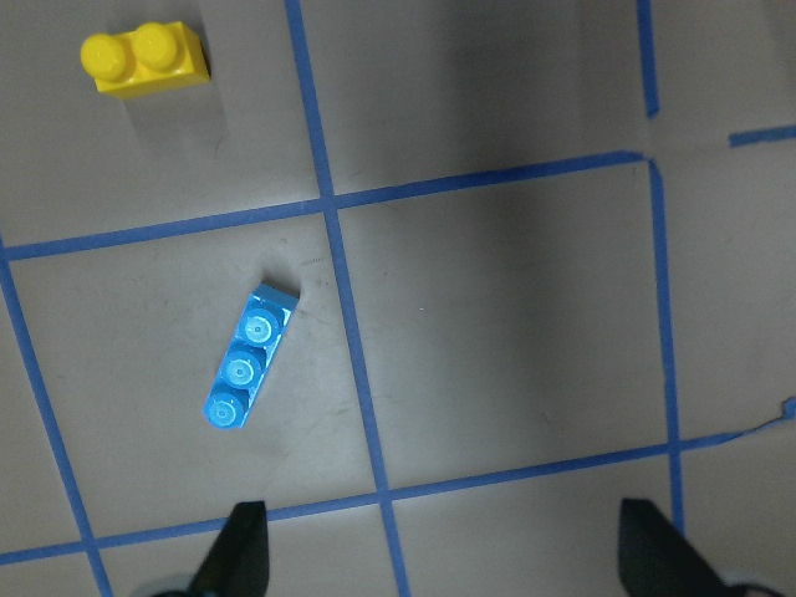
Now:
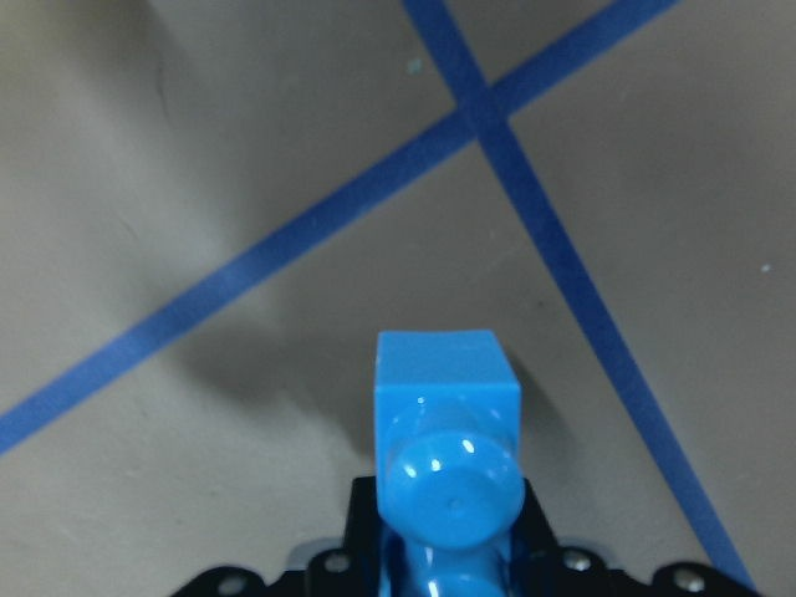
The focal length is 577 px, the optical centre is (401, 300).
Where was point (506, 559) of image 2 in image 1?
on the gripper
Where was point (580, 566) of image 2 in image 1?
on the gripper
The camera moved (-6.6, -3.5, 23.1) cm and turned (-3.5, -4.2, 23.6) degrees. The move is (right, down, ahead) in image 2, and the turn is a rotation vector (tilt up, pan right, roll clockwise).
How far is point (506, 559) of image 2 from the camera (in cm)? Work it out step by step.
Match in image 1: it moves with the camera, so can't triangulate
Depth by eye ≈ 13.4 cm
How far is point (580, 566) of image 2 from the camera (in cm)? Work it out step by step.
Match in image 1: it moves with the camera, so can't triangulate
Depth by eye ≈ 11.1 cm
